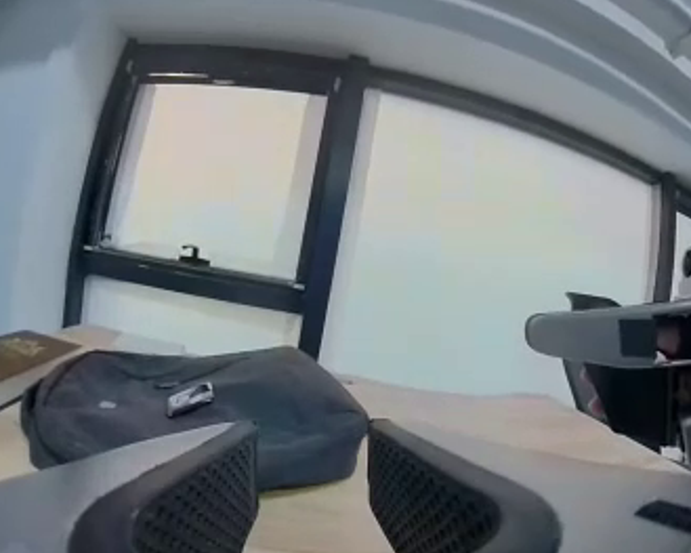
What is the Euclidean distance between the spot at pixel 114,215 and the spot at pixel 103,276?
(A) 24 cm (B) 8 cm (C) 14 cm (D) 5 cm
A
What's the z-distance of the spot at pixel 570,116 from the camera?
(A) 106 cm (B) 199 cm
A
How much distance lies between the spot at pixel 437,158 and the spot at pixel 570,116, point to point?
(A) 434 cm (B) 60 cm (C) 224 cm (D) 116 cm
B
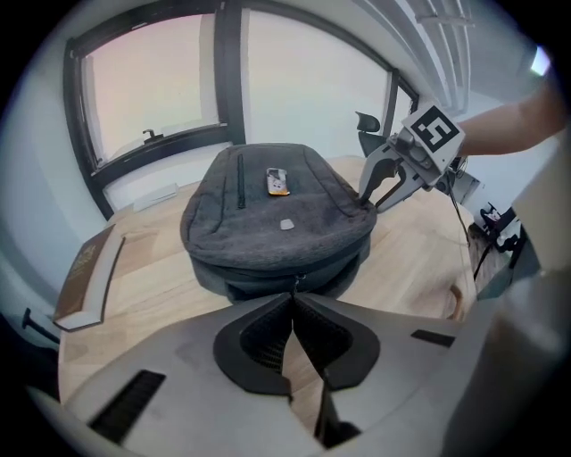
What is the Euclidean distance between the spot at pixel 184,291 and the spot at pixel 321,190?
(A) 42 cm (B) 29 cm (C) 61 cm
B
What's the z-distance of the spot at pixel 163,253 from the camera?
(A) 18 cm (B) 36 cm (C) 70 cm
A
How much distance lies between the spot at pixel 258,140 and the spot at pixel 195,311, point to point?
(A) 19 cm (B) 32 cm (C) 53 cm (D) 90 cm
D
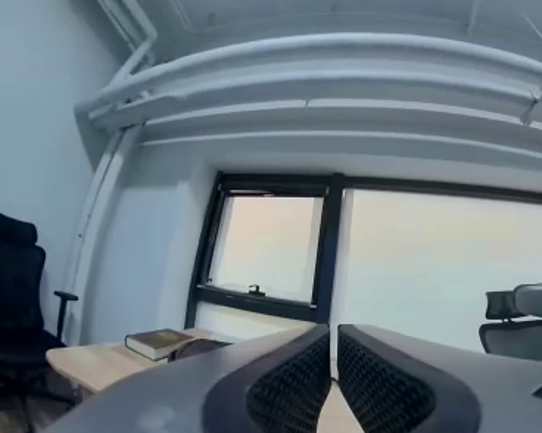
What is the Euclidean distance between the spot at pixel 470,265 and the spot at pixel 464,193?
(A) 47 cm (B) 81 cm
A
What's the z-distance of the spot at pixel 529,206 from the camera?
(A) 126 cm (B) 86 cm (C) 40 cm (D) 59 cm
B
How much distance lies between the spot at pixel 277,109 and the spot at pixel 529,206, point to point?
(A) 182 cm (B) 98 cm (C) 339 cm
A
